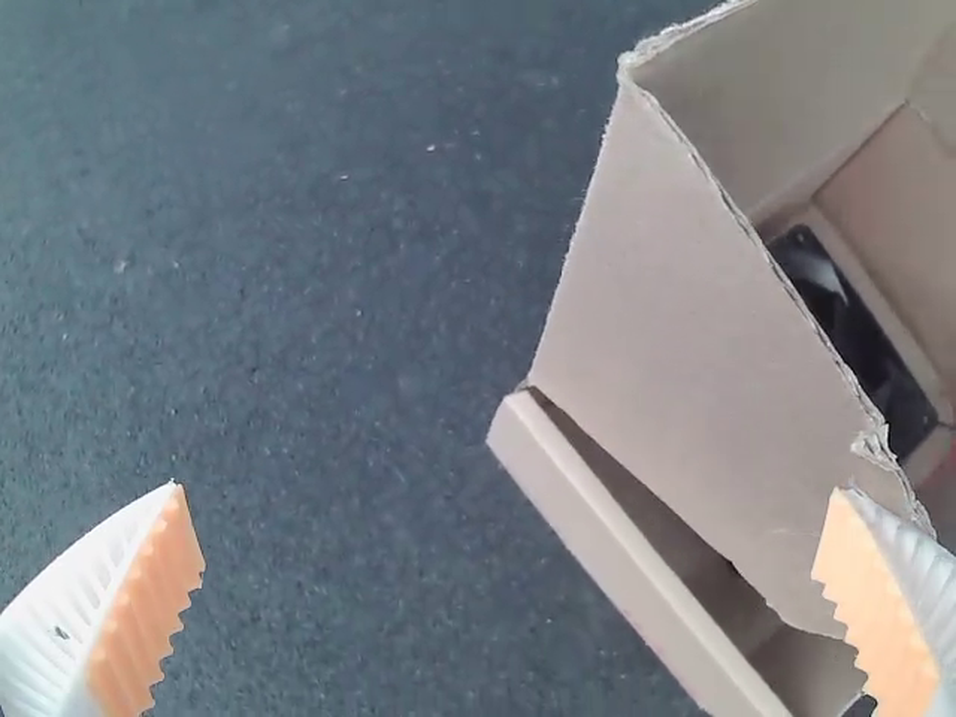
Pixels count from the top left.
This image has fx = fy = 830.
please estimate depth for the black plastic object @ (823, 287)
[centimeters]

Looks like 29.3 centimetres.

